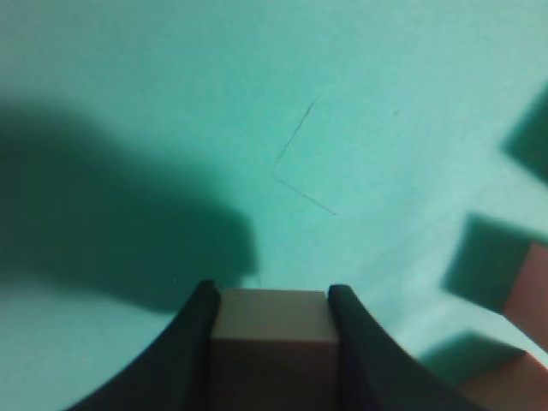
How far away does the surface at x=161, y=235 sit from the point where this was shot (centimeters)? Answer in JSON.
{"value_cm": 15.0}
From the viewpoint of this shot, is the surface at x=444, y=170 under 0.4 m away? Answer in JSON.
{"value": true}
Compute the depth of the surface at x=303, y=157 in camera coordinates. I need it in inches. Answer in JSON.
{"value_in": 5.9}
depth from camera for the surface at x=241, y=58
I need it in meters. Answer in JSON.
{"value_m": 0.144}
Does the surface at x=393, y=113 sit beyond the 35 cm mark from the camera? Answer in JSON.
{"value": false}
